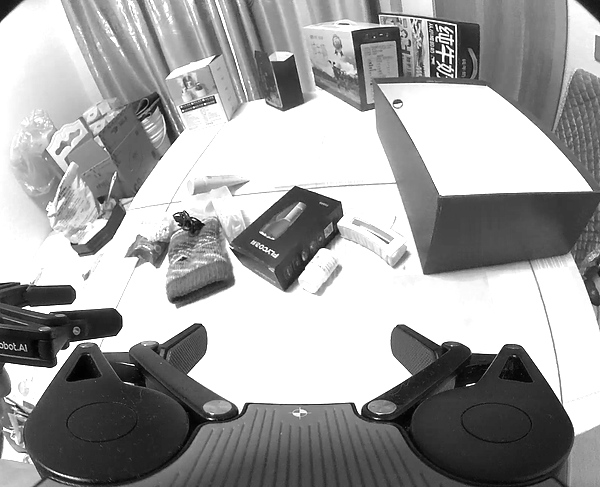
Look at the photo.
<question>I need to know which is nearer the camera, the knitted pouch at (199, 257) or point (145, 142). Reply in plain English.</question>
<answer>Comparing how far the knitted pouch at (199, 257) and point (145, 142) are from the camera, the nearer is the knitted pouch at (199, 257).</answer>
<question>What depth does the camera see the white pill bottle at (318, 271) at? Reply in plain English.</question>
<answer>The white pill bottle at (318, 271) lies at roughly 304 mm from the camera.</answer>
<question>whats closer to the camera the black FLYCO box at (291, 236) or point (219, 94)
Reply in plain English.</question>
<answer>Of point (219, 94) and the black FLYCO box at (291, 236), the one nearer the lens is the black FLYCO box at (291, 236).</answer>
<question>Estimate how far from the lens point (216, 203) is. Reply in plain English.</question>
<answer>Seen from the camera, point (216, 203) lies at a depth of 370 mm.</answer>
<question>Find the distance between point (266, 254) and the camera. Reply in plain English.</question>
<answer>The camera sees point (266, 254) at a depth of 306 mm.</answer>
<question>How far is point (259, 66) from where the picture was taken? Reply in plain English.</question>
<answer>In this image, the depth of point (259, 66) is roughly 586 mm.</answer>
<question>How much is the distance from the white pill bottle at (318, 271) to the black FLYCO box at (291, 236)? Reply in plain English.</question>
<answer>Measured in 3D, the distance from the white pill bottle at (318, 271) to the black FLYCO box at (291, 236) is 50 mm.</answer>
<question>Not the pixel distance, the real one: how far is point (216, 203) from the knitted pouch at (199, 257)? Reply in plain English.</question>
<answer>As the crow flies, point (216, 203) to the knitted pouch at (199, 257) is 80 mm.</answer>
